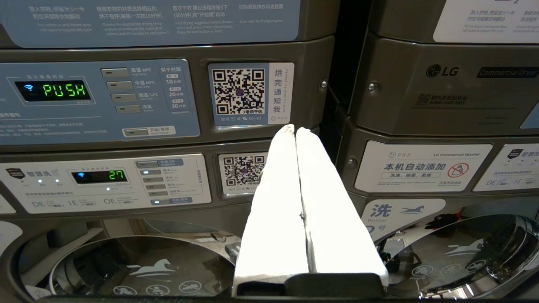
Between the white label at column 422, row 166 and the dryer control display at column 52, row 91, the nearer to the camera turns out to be the dryer control display.
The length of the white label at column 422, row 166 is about 7.7 inches.
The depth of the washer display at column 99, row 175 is 15.6 inches.
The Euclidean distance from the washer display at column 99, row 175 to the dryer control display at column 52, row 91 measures 5.2 inches.
